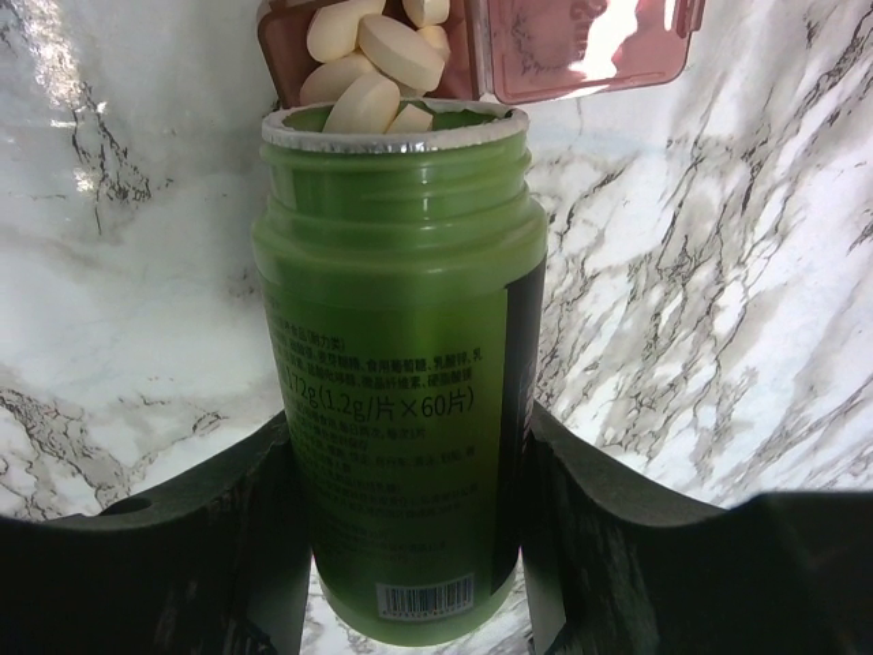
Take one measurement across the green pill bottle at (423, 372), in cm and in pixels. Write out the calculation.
Real span ≈ 4.3 cm
Opposite edges: (282, 381), (535, 366)
Span in pixels = sqrt((535 - 282)^2 + (381 - 366)^2) = 253 px
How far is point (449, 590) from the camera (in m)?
0.104
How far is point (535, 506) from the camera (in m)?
0.107
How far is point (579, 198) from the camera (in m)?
0.162
